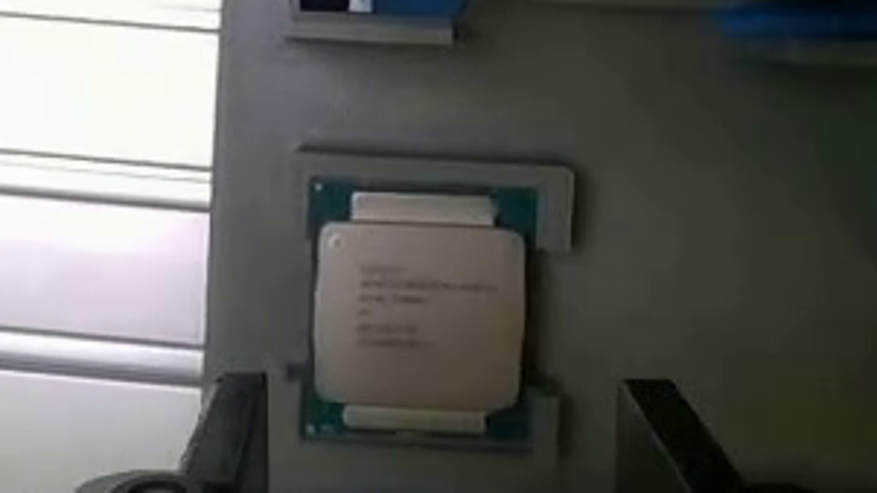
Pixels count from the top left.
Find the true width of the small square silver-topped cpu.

4.2 cm.

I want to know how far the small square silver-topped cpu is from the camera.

23.1 cm.

